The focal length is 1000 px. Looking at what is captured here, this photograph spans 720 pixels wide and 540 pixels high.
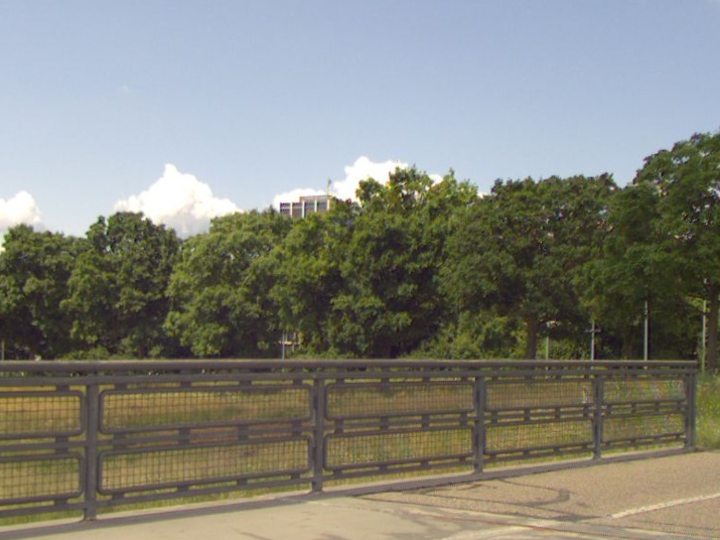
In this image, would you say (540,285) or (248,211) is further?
(248,211)

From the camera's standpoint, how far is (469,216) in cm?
5181

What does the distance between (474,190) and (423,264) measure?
6.81m

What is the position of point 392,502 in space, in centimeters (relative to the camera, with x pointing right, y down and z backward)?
(24, 170, -763)

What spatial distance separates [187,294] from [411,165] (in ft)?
60.4

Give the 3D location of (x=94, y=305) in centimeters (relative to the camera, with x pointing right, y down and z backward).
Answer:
(-1991, 254, -7305)

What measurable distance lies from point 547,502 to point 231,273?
57.2 metres

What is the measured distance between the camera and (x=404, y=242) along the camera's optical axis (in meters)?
57.7

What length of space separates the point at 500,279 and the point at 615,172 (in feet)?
25.7

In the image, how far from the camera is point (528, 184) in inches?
2016

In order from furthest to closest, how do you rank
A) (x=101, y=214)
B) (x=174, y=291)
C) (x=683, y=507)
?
(x=101, y=214) → (x=174, y=291) → (x=683, y=507)

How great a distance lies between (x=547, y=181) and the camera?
5186cm

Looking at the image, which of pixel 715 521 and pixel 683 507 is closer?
pixel 715 521

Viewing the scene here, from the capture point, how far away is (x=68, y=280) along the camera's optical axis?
73.7 metres

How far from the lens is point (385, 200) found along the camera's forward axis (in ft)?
204

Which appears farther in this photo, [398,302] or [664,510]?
[398,302]

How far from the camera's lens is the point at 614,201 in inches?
1960

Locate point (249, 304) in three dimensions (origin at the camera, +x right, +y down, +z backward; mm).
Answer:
(-7071, 2120, -62922)

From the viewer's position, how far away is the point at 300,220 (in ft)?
194

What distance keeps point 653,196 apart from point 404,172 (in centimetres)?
2120

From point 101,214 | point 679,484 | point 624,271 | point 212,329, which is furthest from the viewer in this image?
point 101,214

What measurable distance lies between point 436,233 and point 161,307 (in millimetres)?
26710

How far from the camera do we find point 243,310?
62839 millimetres
